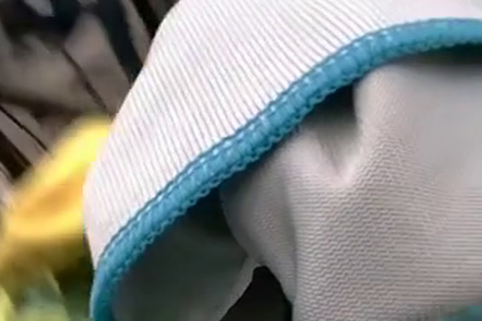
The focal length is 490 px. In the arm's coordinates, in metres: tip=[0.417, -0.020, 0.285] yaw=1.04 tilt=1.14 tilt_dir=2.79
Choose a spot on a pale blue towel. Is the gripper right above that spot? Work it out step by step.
Pale blue towel: pixel (335, 299)
Going straight down, the gripper lands at: (295, 296)
Gap right in the image ≈ 0.012 m
Gap up in the image ≈ -0.017 m
Image right, in the arm's axes = (cos(yaw), sin(yaw)) = (cos(1.04), sin(1.04)) = (0.506, 0.862)
Image up, in the arm's axes = (-sin(yaw), cos(yaw)) = (-0.862, 0.506)
Move = gap right × image right + gap up × image up = 0.012 × (0.506, 0.862) + (-0.017) × (-0.862, 0.506) = (0.021, 0.002) m
Goal = tip + move = (0.417, -0.020) + (0.021, 0.002) = (0.438, -0.018) m
Distance to move = √(0.021² + 0.002²) = 0.021 m
Lined up (within 0.02 m)? 0.021 ≥ 0.02, so no
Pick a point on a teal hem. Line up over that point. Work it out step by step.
Teal hem: pixel (375, 48)
Going straight down, the gripper lands at: (295, 296)
Gap right in the image ≈ 0.029 m
Gap up in the image ≈ 0.014 m
Image right, in the arm's axes = (cos(yaw), sin(yaw)) = (cos(1.04), sin(1.04)) = (0.506, 0.862)
Image up, in the arm's axes = (-sin(yaw), cos(yaw)) = (-0.862, 0.506)
Move = gap right × image right + gap up × image up = 0.029 × (0.506, 0.862) + 0.014 × (-0.862, 0.506) = (0.003, 0.032) m
Goal = tip + move = (0.417, -0.020) + (0.003, 0.032) = (0.420, 0.012) m
Distance to move = √(0.003² + 0.032²) = 0.032 m
Lined up to begin with (within 0.02 m)? 0.032 ≥ 0.02, so no
